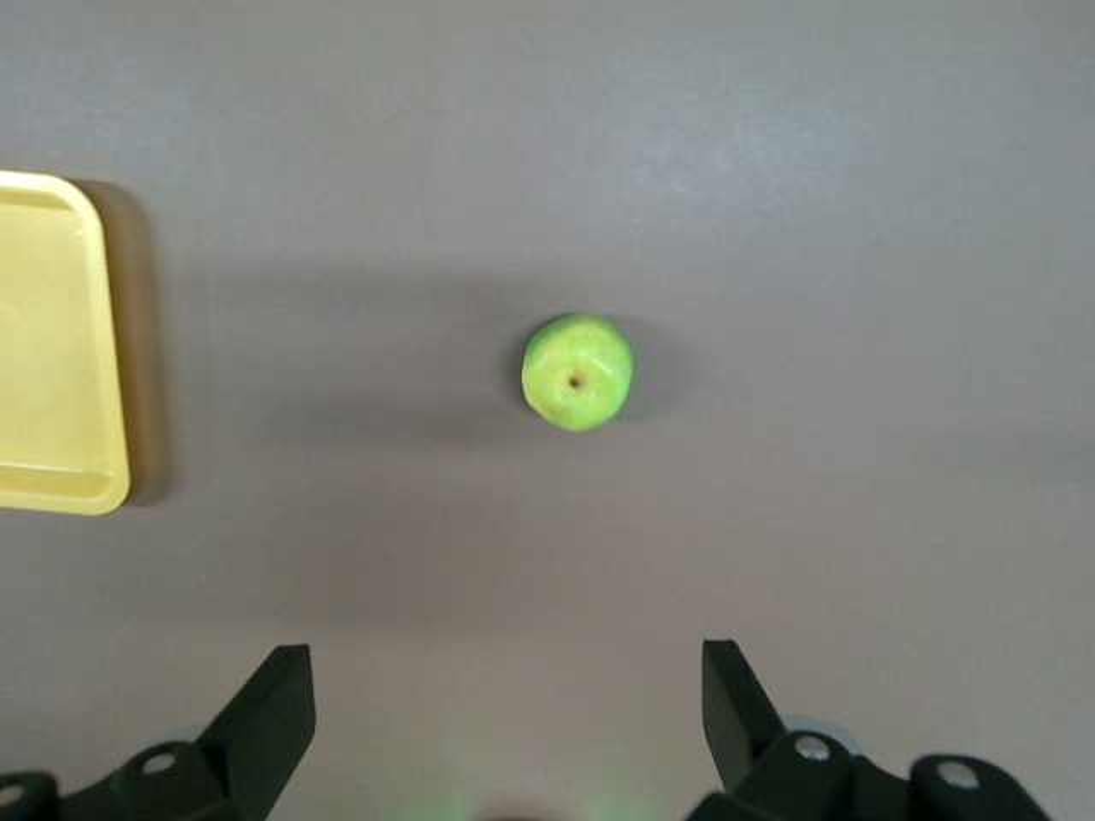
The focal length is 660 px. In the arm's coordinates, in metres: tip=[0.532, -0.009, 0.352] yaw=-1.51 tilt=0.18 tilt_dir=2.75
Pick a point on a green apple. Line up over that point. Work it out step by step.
Green apple: pixel (579, 366)
Going straight down, the gripper lands at: (565, 382)
Gap right in the picture ≈ 0.009 m
Gap up in the picture ≈ 0.011 m
Picture right, in the arm's axes = (cos(yaw), sin(yaw)) = (cos(-1.51), sin(-1.51)) = (0.061, -0.998)
Picture up, in the arm's axes = (-sin(yaw), cos(yaw)) = (0.998, 0.061)
Move = gap right * picture right + gap up * picture up = 0.009 * (0.061, -0.998) + 0.011 * (0.998, 0.061) = (0.012, -0.008) m
Target = tip + move = (0.532, -0.009) + (0.012, -0.008) = (0.544, -0.017) m
Length of the move = sqrt(0.012^2 + (-0.008)^2) = 0.014 m
Already lined up (within 0.02 m)? 0.014 < 0.02, so yes
